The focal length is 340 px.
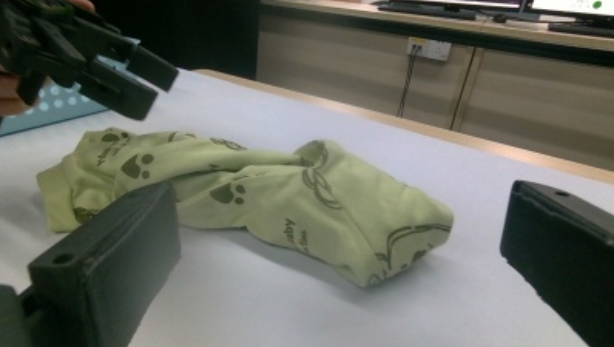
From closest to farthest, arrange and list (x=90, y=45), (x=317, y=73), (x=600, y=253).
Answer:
(x=600, y=253) < (x=90, y=45) < (x=317, y=73)

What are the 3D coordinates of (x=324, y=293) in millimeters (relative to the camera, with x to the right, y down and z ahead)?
(11, 74, 206)

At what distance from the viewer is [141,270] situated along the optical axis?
7.1cm

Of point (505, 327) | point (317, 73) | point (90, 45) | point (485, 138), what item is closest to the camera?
point (505, 327)

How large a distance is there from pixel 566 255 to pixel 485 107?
149.8 centimetres

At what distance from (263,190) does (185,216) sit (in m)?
0.07

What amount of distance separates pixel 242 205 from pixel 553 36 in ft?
3.59

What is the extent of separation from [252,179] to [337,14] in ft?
3.57

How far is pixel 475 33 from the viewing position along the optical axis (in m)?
0.97

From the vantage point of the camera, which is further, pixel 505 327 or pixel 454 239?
pixel 454 239

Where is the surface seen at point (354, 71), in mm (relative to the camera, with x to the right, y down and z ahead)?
(217, -472, 1541)

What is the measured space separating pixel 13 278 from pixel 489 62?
1503 millimetres

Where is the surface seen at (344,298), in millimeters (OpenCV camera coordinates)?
(23, 76, 205)

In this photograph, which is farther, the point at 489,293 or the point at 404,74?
the point at 404,74

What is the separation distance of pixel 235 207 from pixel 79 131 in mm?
259

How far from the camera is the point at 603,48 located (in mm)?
866

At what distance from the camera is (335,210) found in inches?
8.43

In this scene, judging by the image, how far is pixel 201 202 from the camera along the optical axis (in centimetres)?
24.2

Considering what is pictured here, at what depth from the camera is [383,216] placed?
20.9 cm

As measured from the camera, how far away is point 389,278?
22.2 cm

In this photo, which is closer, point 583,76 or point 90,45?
point 90,45

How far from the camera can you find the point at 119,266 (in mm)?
63

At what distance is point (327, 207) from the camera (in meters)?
0.21
